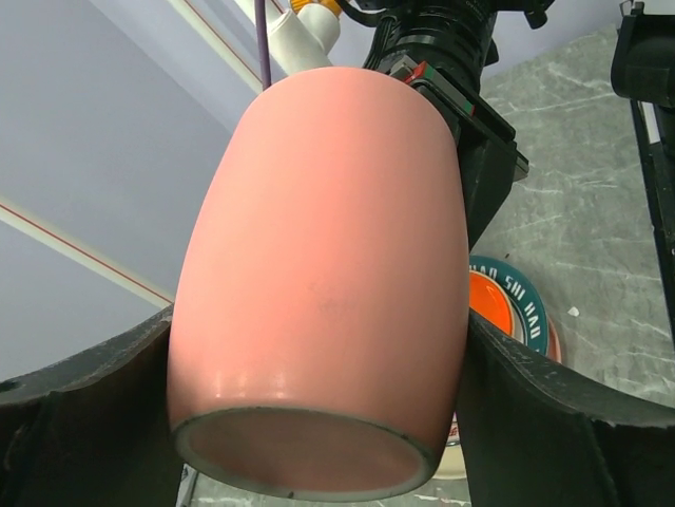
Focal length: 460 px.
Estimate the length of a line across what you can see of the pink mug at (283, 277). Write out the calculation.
Actual size ≈ 6.9 cm
Edges: (184, 264), (467, 302)
Size in pixels = √((467 − 184)² + (302 − 264)²) = 286 px
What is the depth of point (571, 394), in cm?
7.6
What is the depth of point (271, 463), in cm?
11.2
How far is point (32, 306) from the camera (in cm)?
62.4
